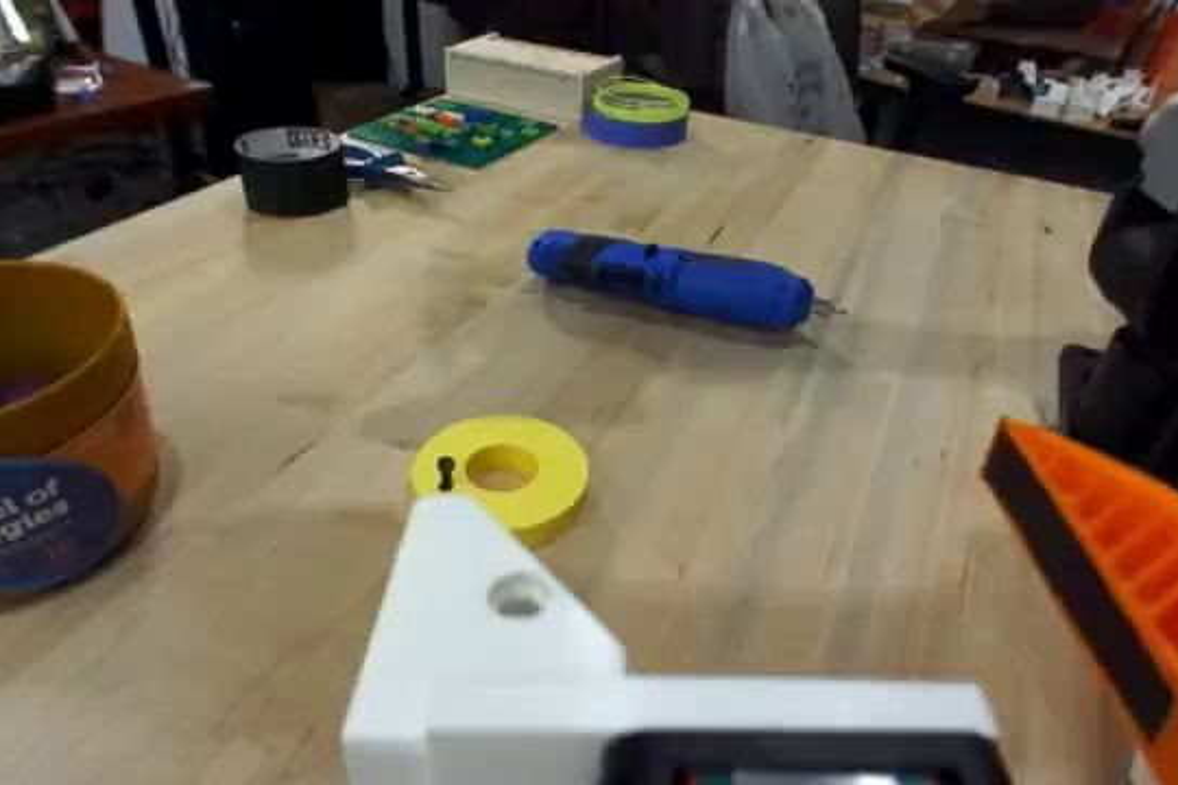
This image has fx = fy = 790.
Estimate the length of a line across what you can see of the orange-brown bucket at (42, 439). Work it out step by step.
Real size ≈ 15.3 cm
Opposite edges: (43, 262), (43, 589)
Size in pixels = 589 - 262 = 327 px
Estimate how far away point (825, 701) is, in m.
0.102
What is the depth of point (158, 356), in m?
0.490
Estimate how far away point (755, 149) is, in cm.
89.3
